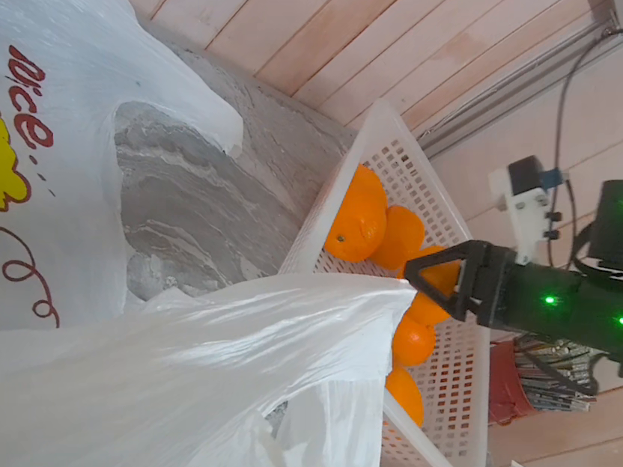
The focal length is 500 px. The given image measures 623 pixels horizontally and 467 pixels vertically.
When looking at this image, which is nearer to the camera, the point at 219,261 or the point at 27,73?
the point at 27,73

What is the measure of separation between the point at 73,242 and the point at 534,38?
2.137 feet

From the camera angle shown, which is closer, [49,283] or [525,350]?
[49,283]

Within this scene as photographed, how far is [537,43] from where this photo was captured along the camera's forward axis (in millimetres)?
722

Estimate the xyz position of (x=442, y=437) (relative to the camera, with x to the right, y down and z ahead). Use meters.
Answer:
(0.131, 0.191, 0.465)

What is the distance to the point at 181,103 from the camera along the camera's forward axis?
0.461 meters

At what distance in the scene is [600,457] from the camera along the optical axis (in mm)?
642

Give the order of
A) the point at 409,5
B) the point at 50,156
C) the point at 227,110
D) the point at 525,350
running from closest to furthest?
the point at 50,156 → the point at 227,110 → the point at 525,350 → the point at 409,5

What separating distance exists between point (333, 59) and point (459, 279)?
0.330 meters

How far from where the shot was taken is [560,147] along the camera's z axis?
73.5 cm

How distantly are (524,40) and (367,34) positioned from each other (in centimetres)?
24.3

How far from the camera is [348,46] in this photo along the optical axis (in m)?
0.635

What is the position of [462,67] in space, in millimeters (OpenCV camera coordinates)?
(216, -212, 724)

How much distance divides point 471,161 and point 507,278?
45.0 centimetres

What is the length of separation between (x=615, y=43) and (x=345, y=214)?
19.49 inches

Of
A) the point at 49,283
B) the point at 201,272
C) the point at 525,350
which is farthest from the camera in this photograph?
the point at 525,350

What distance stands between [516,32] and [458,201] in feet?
0.804

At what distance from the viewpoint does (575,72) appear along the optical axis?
73.2 centimetres

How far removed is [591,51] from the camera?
70.6cm

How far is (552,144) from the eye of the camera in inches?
29.21

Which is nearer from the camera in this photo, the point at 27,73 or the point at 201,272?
the point at 27,73

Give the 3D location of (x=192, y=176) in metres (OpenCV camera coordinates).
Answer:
(-0.097, -0.040, 0.456)

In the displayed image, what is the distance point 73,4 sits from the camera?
1.295ft
